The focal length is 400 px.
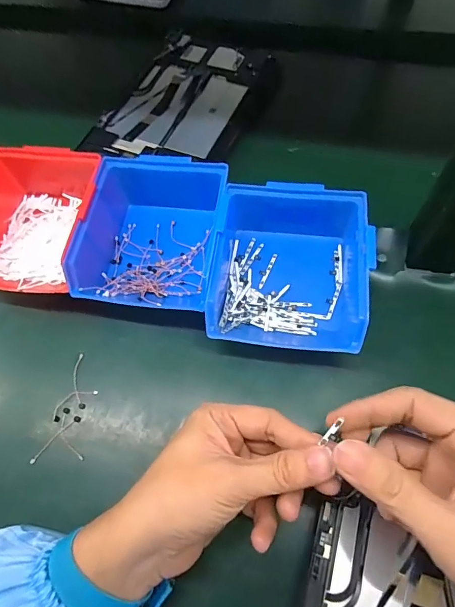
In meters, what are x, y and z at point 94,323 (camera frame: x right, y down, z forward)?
(-0.124, 0.018, 0.373)

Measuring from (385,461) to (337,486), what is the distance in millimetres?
42

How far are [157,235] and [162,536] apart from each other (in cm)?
27.3

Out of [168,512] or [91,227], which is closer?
[168,512]

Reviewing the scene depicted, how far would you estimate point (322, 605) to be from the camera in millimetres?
251

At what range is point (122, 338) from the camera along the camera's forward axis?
362mm

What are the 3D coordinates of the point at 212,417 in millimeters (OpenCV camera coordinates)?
(-10, 73, 255)

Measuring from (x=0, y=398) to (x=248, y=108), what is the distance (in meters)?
0.40

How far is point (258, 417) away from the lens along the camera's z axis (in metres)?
0.25

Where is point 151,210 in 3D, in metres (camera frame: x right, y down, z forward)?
(-0.080, -0.099, 0.423)

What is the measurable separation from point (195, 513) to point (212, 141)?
0.37m

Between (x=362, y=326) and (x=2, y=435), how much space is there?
30.8 cm

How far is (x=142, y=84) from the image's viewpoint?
0.49m

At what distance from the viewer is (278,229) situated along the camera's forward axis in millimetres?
399

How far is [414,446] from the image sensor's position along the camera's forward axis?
24.6cm

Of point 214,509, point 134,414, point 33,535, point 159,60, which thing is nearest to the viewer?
point 214,509

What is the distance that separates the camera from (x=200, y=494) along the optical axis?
0.720 ft

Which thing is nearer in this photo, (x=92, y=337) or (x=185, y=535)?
(x=185, y=535)

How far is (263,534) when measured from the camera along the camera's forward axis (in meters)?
0.23

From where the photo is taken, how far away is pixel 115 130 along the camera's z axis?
461mm

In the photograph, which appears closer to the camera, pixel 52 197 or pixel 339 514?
pixel 339 514

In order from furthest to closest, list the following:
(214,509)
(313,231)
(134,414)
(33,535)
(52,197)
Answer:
(52,197) → (313,231) → (134,414) → (33,535) → (214,509)

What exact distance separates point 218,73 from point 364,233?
31.1cm
